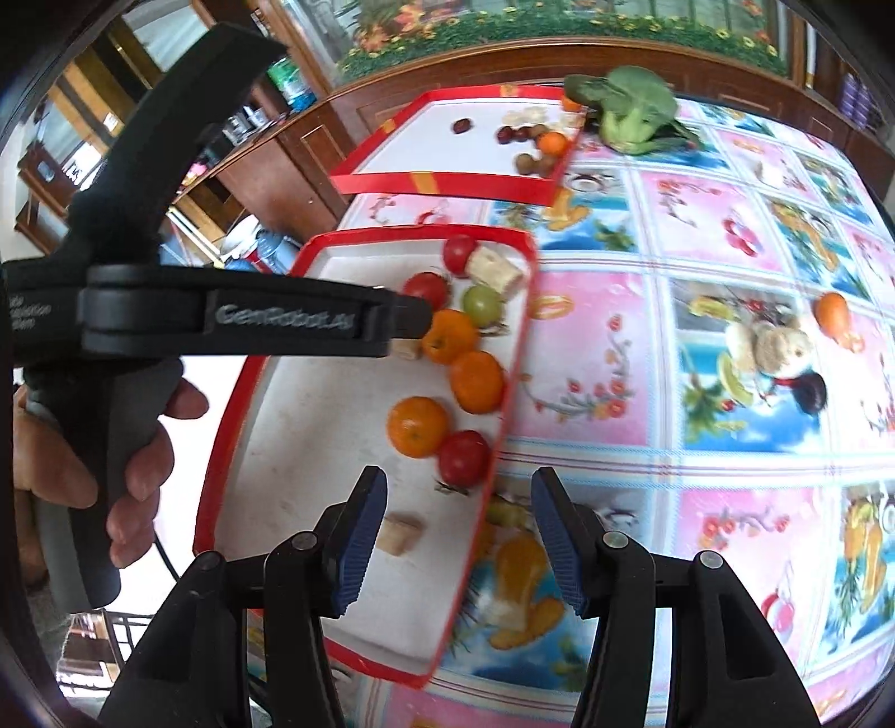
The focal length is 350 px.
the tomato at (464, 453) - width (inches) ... 1.1
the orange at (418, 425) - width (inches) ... 1.3
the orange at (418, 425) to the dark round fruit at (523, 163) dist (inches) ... 10.4
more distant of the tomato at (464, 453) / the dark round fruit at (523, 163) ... dark round fruit
